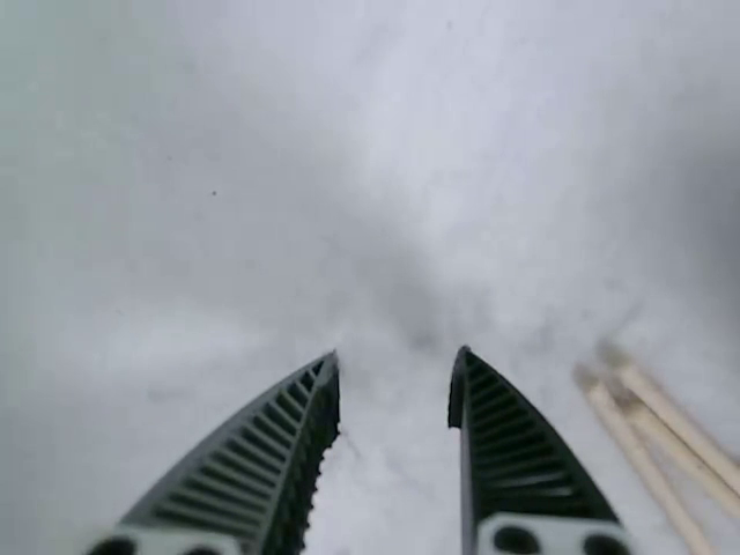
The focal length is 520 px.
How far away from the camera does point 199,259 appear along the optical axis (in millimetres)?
136

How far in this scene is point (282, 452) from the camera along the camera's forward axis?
9.6 centimetres

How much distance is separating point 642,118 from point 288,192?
8.9 centimetres

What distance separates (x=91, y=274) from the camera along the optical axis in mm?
137

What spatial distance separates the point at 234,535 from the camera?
3.07 inches

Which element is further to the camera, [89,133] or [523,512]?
[89,133]

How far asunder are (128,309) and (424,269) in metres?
0.079

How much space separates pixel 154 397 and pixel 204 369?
0.052ft

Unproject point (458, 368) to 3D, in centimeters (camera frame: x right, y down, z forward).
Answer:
(2.0, 2.0, 11.8)

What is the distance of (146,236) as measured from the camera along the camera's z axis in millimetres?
135

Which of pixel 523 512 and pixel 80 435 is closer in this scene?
pixel 523 512

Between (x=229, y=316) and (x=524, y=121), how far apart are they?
0.090 m

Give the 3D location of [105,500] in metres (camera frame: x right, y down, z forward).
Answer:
(-0.074, 0.062, 0.148)

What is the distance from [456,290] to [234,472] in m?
0.072

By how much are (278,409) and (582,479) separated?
57 mm

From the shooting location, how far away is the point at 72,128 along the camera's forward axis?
0.131m

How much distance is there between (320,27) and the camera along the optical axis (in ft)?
0.415

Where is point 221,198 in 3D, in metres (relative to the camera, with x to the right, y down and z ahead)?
(-0.038, -0.021, 0.133)

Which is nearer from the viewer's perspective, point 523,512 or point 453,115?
point 523,512

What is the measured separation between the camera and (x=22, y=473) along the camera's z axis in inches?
5.77

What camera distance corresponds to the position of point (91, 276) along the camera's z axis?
0.137 m
